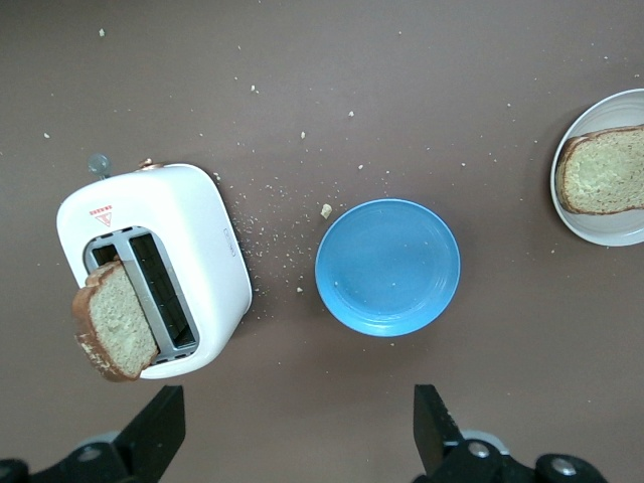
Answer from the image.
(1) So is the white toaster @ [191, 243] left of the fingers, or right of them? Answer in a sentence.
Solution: In the photo, the white toaster @ [191, 243] is found to the left of the gripper.
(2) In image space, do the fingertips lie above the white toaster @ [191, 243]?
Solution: No.
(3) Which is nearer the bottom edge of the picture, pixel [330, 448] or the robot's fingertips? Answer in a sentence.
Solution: Pixel [330, 448] is closer to the bottom edge than the robot's fingertips.
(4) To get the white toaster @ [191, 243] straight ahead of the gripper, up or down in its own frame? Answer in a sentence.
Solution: For pointing at the white toaster @ [191, 243], the required vertical shift in gripper coordinates is up.
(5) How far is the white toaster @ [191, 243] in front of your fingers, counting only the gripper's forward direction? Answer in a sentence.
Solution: To be level with the white toaster @ [191, 243], the gripper must still advance 24.1 centimeters.
